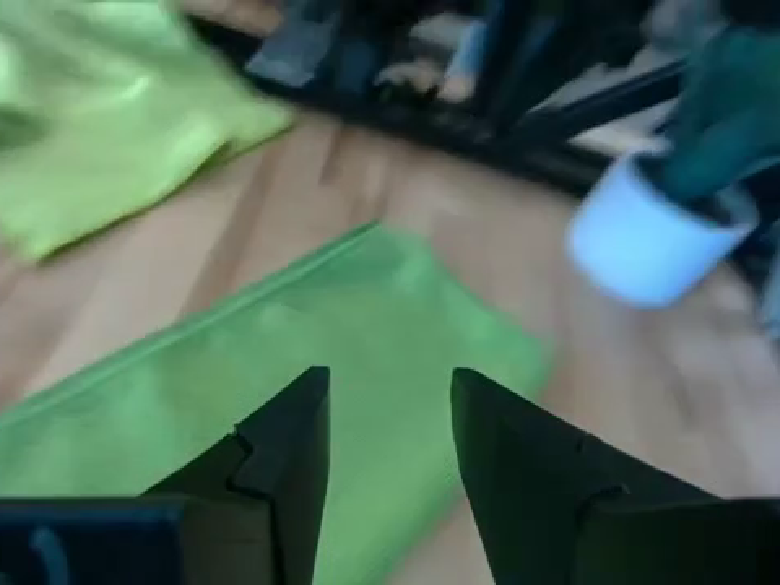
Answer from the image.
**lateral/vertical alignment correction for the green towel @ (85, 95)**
19.0cm left, 6.4cm up

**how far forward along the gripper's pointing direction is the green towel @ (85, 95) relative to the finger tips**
Approx. 28.9cm

